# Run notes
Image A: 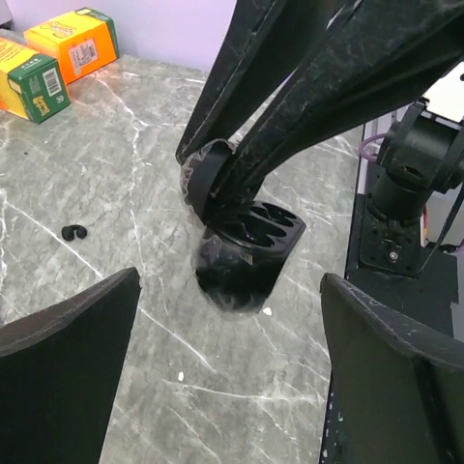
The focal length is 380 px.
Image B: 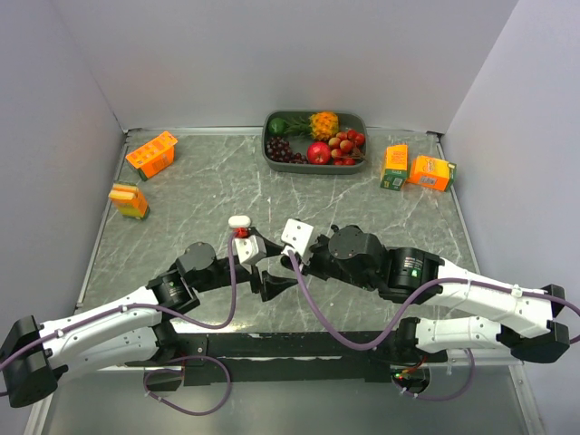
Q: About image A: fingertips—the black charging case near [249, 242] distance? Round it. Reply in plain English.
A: Measured from the fingertips, the black charging case near [249, 242] is 2 inches away.
